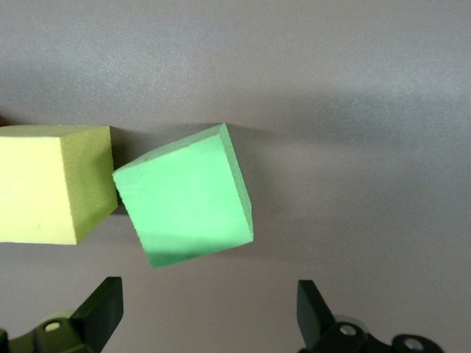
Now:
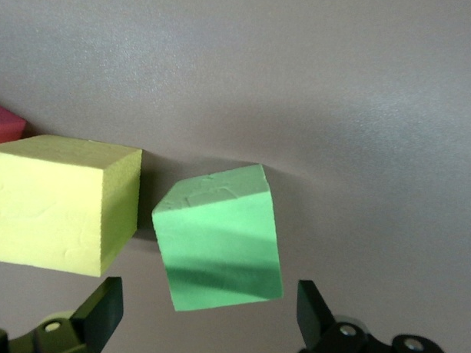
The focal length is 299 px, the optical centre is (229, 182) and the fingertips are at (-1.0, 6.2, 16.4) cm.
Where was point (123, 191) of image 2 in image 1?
[91, 163]
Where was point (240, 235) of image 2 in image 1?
[198, 182]
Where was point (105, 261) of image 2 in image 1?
[80, 230]
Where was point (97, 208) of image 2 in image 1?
[60, 175]
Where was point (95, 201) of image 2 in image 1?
[58, 170]
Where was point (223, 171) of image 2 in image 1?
[190, 135]
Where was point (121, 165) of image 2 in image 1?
[84, 138]
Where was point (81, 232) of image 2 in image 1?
[50, 203]
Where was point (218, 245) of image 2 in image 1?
[179, 195]
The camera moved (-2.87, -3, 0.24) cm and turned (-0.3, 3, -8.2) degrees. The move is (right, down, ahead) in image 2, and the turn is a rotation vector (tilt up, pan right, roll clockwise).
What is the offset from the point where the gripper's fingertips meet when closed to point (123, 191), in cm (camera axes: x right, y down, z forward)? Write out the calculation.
Match in image 1: (91, 163)
Lens distortion: small
Corrected for the turn = (91, 163) rotated by (0.3, -3, 8.2) degrees = (76, 140)
Shift in y = 140 - 191 = -51 px
Pixels from centre = 140 - 182 = -42 px
Depth = (focal length * move down - pixels from centre * move ahead) / shift = (299 * (-3) - (-42) * 0.24) / (-51) = (-897 - (-10.08)) / (-51) = -886.92 / (-51) = 17.4 cm
Right of the camera = (x - centre x) * depth / focal length = (123 - 229) * 17.4 / 299 = -6.2 cm
Down from the camera = (y - centre y) * depth / focal length = (191 - 182) * 17.4 / 299 = 0.5 cm
From the fingertips = (right, down, depth) - fingertips = (-6.2, 0.5, 17.4) - (-1.0, 6.2, 16.4) = (-5.2, -5.7, 1.0) cm
Between the fingers? no
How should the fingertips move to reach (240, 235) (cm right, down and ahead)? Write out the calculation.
Match in image 1: (198, 182)
Lens distortion: small
Corrected for the turn = (198, 182) rotated by (0.3, -3, 8.2) degrees = (183, 175)
Shift in y = 175 - 235 = -60 px
Pixels from centre = 175 - 182 = -7 px
Depth = (focal length * move down - pixels from centre * move ahead) / shift = (299 * (-3) - (-7) * 0.24) / (-60) = (-897 - (-1.68)) / (-60) = -895.32 / (-60) = 14.9 cm
Right of the camera = (x - centre x) * depth / focal length = (240 - 229) * 14.9 / 299 = 0.5 cm
Down from the camera = (y - centre y) * depth / focal length = (235 - 182) * 14.9 / 299 = 2.6 cm
From the fingertips = (right, down, depth) - fingertips = (0.5, 2.6, 14.9) - (-1.0, 6.2, 16.4) = (1.5, -3.6, -1.5) cm
Between the fingers? no
